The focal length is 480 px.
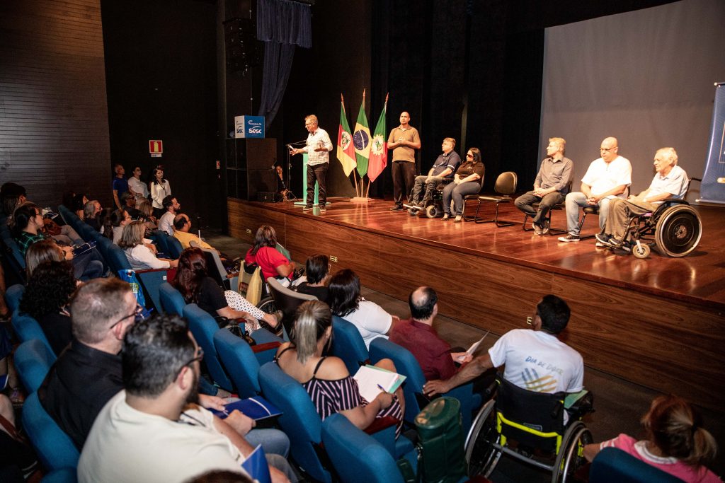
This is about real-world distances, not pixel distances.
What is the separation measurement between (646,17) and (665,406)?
27.0 ft

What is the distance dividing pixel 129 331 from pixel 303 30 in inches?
362

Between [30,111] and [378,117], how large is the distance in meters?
5.75

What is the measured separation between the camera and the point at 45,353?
206cm

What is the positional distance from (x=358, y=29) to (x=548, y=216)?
5680 mm

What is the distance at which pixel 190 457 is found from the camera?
1163 mm

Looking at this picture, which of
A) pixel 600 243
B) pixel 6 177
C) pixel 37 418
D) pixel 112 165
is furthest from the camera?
pixel 112 165

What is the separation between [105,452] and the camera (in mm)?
1211

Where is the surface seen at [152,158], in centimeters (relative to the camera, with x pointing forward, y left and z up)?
(936, 411, 162)

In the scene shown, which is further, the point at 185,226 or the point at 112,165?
the point at 112,165

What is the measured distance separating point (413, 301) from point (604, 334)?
1.88 m

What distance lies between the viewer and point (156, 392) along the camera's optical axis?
127 centimetres

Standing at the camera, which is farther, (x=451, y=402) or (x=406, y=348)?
(x=406, y=348)

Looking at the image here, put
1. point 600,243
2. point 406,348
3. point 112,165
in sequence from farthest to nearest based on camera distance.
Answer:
point 112,165 → point 600,243 → point 406,348

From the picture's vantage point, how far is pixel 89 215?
6035 mm

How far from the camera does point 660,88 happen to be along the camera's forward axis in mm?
7801

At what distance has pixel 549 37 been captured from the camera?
31.1 ft

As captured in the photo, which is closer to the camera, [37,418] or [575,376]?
[37,418]

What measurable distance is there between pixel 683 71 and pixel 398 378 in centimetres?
797

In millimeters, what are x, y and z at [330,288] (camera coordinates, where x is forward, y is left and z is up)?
(2865, 189, -280)

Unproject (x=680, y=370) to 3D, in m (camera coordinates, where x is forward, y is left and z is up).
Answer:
(3.18, -2.11, -0.86)

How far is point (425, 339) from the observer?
97.1 inches

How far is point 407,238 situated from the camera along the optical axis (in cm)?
516
